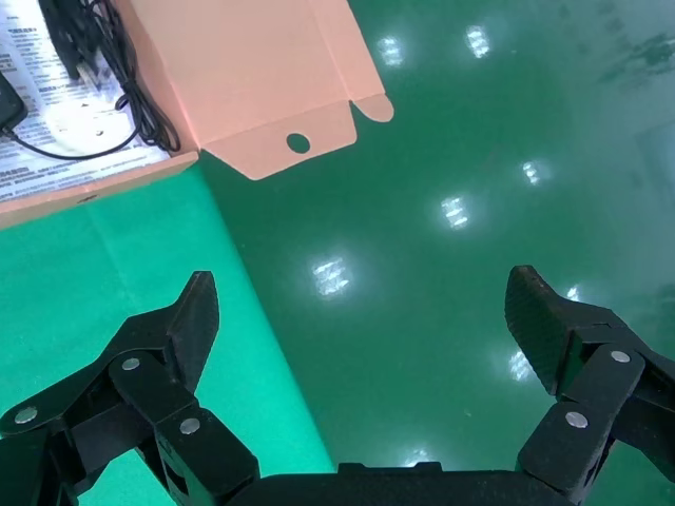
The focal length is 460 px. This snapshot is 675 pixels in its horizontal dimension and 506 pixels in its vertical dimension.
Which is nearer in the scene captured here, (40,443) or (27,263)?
(40,443)

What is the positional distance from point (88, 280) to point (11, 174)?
0.315 feet

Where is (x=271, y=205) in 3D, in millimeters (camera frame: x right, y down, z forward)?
(-69, -50, 481)

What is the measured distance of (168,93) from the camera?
403 millimetres

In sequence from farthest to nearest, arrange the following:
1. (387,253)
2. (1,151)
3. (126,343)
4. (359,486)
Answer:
(387,253) > (1,151) > (126,343) > (359,486)

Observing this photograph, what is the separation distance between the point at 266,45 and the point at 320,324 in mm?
291

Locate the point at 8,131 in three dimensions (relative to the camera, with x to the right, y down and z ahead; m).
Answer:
(-0.244, -0.091, 0.337)

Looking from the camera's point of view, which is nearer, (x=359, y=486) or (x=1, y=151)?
(x=359, y=486)

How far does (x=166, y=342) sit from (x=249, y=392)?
1.113 feet

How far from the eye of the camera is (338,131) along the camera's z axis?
0.514 m

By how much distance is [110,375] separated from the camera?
0.096m

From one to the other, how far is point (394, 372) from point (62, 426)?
1.594ft

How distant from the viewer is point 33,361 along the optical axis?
0.330 m

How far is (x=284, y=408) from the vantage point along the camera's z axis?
445 millimetres

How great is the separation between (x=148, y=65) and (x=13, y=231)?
0.181 metres

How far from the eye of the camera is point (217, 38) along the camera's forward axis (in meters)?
0.430

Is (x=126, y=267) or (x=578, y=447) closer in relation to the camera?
(x=578, y=447)

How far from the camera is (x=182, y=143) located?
0.415 metres

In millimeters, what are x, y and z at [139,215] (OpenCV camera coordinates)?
(-172, -33, 397)

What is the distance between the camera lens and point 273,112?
0.459 meters

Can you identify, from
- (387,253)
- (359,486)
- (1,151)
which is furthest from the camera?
(387,253)

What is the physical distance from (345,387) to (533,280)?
38.8 cm

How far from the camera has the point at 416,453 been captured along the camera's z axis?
0.539m
